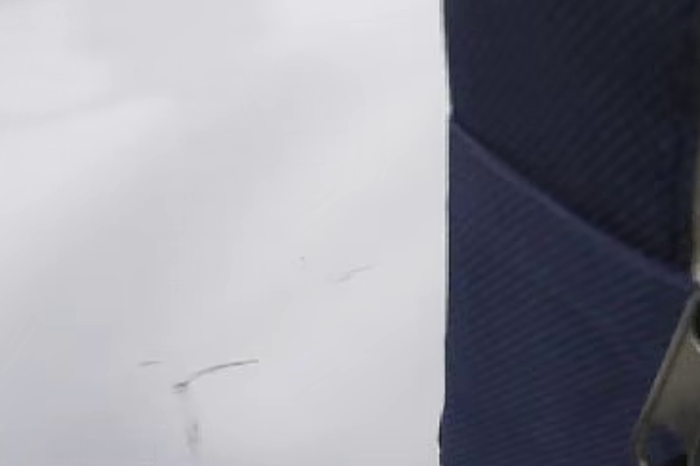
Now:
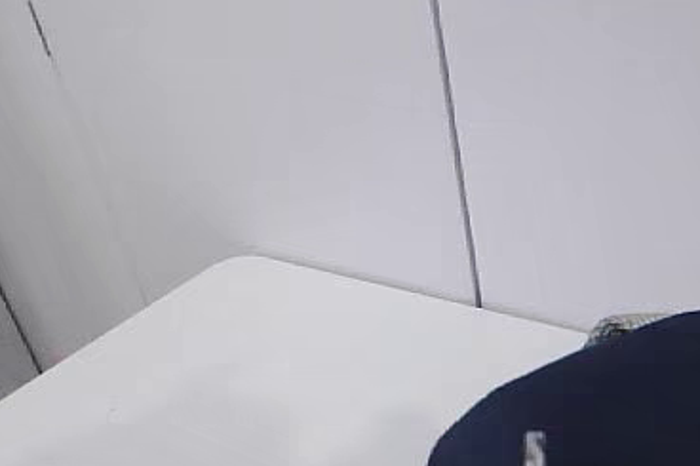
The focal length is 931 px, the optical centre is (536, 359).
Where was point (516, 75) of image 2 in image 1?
out of view
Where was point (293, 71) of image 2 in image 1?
out of view
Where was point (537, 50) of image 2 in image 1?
out of view
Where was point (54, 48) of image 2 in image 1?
out of view
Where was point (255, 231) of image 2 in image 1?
out of view
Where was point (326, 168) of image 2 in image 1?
out of view
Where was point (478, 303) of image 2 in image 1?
out of view
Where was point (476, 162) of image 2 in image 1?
out of view
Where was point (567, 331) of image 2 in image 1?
out of view
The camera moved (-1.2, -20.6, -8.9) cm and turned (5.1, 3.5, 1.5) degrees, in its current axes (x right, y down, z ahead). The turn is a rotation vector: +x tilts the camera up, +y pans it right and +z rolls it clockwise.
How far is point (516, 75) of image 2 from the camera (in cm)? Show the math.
In image 1: out of view, so can't triangulate
Estimated depth ≈ 58.2 cm
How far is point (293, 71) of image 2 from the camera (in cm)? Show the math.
In image 1: out of view, so can't triangulate
Estimated depth ≈ 67.4 cm
